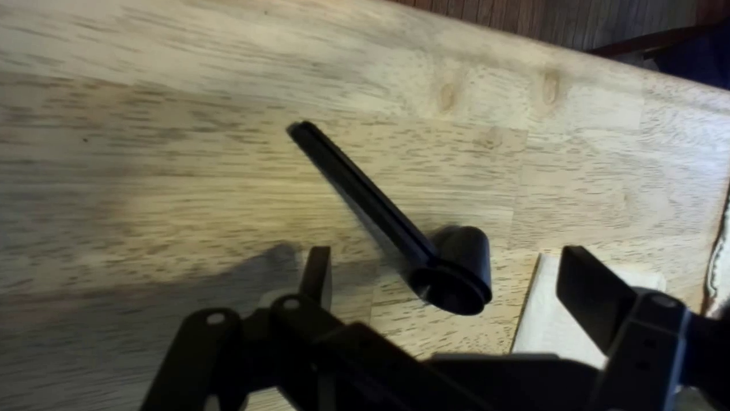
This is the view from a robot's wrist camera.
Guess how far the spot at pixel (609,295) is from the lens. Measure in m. ~0.127 m.
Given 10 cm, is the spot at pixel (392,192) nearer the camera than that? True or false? False.
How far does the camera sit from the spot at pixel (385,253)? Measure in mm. ~184 mm.
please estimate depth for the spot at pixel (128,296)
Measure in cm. ~13.8 cm.
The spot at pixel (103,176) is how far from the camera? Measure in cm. ~12.8 cm.
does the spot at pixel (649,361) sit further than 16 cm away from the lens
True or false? False.
